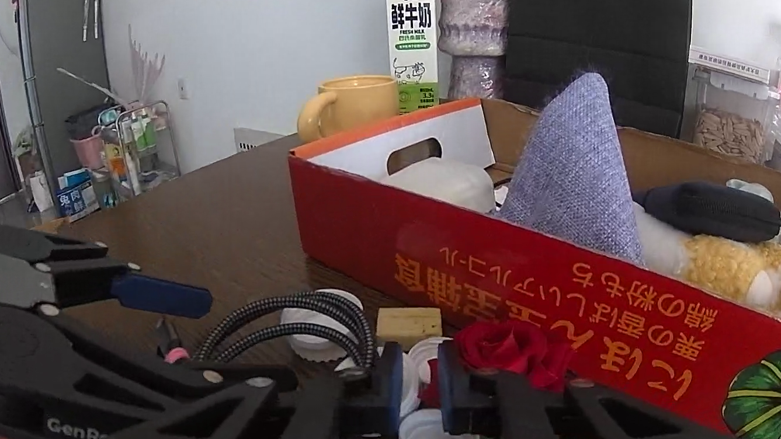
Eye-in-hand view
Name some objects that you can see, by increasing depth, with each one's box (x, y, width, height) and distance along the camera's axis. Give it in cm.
- red rose: [454, 320, 120, 72]; 16.1 cm
- white plastic bottle cap: [407, 337, 43, 48]; 19.1 cm
- grey fabric cone: [499, 73, 144, 191]; 19.8 cm
- white plastic bottle cap: [280, 289, 83, 73]; 20.1 cm
- small wooden block: [376, 308, 67, 43]; 20.6 cm
- clear plastic food container: [693, 67, 87, 97]; 40.4 cm
- yellow mug: [297, 75, 102, 67]; 44.9 cm

